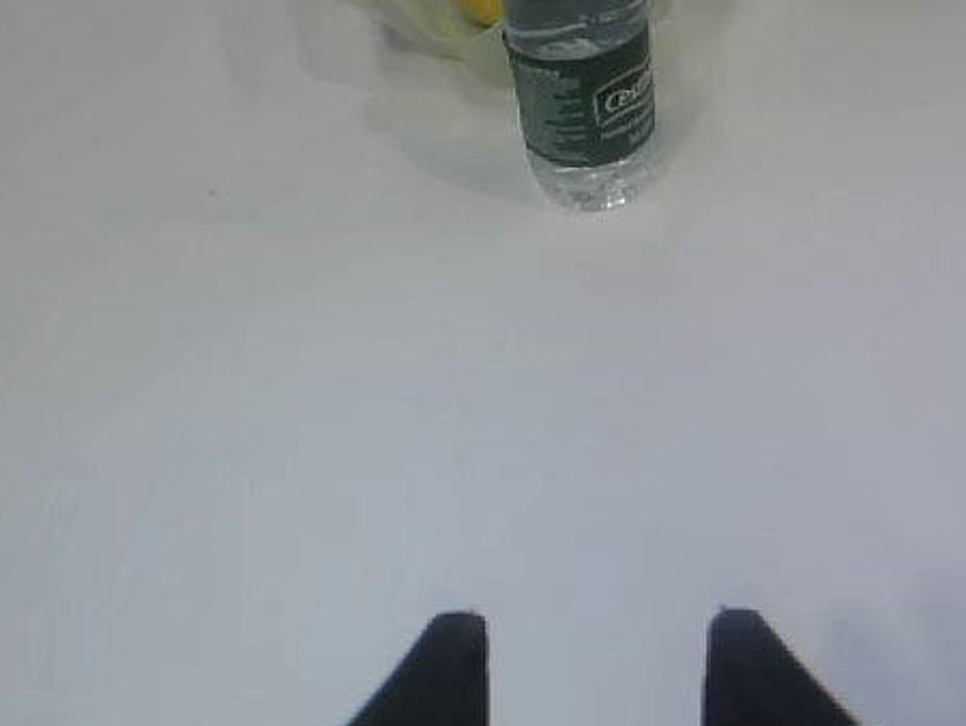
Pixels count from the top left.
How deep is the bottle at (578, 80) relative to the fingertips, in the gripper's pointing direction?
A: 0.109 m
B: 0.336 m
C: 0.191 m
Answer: B
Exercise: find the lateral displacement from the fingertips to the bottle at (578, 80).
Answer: 0.003 m left
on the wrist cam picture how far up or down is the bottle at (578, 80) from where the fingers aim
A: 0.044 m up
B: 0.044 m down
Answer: A
